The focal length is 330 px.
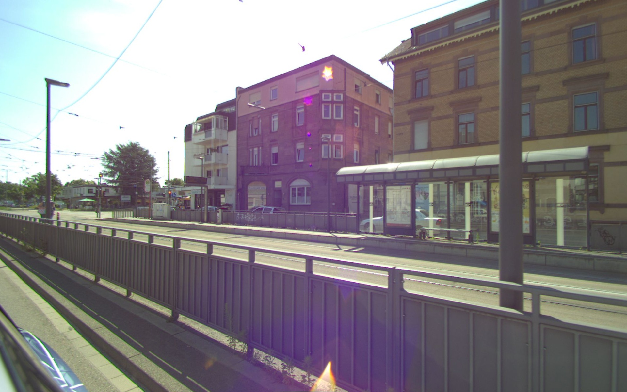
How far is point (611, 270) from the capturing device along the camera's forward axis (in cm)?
789

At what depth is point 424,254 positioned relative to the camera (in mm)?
10679

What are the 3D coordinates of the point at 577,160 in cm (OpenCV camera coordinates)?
(723, -90, 877)

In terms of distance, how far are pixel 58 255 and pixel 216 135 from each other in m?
32.1

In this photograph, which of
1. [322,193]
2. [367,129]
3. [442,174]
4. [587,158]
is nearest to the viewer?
[587,158]

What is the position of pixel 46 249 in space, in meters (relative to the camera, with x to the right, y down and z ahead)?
(-6.42, 1.29, 7.98)

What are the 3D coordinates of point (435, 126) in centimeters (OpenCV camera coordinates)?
(886, -464, 2277)

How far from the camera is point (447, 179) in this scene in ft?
40.7

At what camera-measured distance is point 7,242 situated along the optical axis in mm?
11507

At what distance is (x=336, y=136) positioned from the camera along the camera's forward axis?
29.8m

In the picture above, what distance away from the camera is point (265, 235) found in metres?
16.3

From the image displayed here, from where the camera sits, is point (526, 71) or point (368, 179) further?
point (368, 179)

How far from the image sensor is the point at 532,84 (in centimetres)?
165

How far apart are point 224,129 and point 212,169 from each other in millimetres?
5235

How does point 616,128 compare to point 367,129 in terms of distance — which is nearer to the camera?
point 616,128

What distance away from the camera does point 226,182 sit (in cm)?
3907

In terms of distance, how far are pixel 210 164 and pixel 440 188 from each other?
2663 centimetres

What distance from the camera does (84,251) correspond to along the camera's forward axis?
6.30 meters

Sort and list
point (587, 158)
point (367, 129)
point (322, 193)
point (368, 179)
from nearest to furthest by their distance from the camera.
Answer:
point (587, 158), point (368, 179), point (322, 193), point (367, 129)

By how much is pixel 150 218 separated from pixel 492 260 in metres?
28.1

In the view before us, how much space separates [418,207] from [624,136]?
12144mm

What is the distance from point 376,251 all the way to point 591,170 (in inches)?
267

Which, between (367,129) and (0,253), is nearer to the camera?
(0,253)
